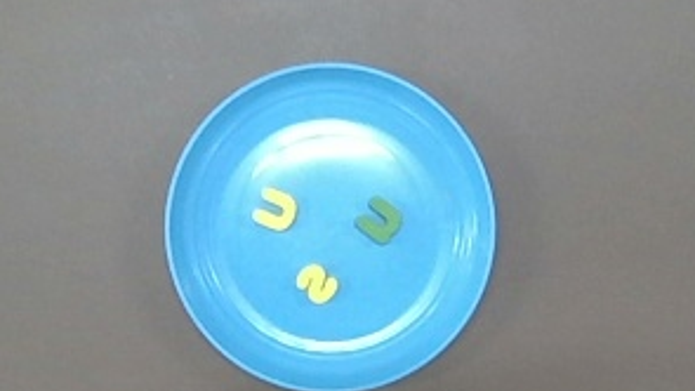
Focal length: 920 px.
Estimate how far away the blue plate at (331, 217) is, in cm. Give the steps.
True span: about 19.7 cm
Opposite edges: (166, 228), (493, 228)
Apparent span = 493 - 166 = 327 px
Distance = focal length * true span / apparent span = 920 * 19.7 / 327 = 55.4 cm
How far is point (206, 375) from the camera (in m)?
0.582
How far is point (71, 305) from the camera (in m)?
0.574
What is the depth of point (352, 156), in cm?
55.9
